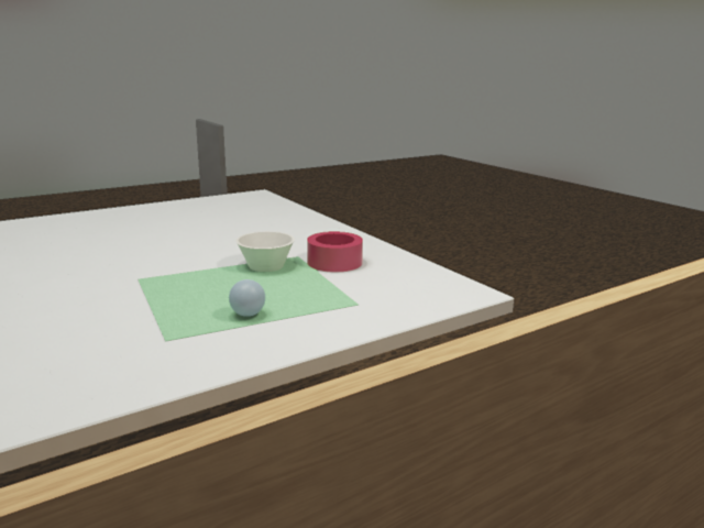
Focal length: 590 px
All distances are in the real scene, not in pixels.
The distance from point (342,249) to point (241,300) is 26.8cm.
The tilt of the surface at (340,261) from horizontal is 90 deg.
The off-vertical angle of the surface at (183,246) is 90 deg.
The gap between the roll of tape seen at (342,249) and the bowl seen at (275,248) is 2.4cm.
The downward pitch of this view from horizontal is 20 deg.
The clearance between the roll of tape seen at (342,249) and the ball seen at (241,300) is 19.7cm.
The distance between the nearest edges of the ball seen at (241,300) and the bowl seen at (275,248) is 14.1cm.
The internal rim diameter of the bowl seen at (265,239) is 10.0cm.
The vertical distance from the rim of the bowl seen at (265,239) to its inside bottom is 5.0cm.
